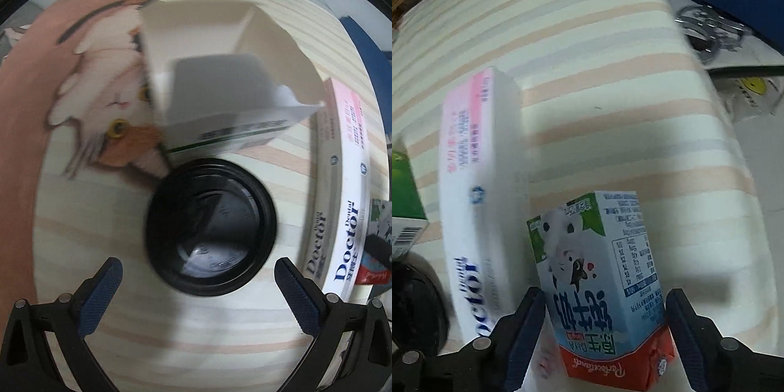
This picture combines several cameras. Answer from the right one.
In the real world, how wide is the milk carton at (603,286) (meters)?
roughly 0.05 meters
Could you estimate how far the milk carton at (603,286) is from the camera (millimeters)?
roughly 94 millimeters
